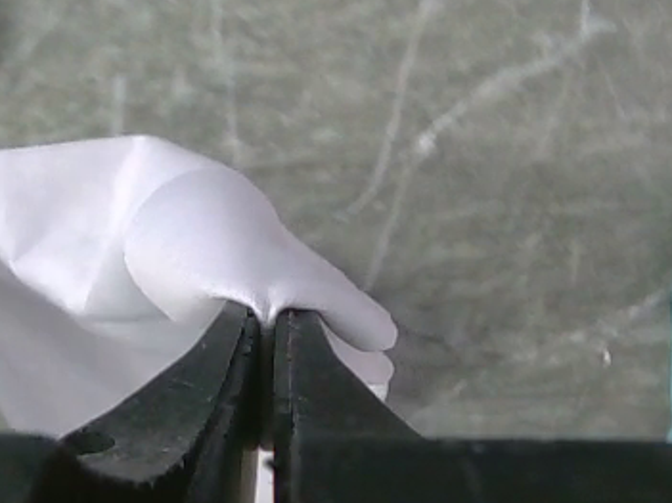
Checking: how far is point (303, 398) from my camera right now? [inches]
~3.5 in

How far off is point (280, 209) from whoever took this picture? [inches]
~21.7 in

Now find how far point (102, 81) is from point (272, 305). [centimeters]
~58.1 cm

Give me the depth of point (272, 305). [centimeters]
~13.1 cm

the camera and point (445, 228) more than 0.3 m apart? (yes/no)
yes

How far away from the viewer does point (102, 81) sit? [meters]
~0.653 m

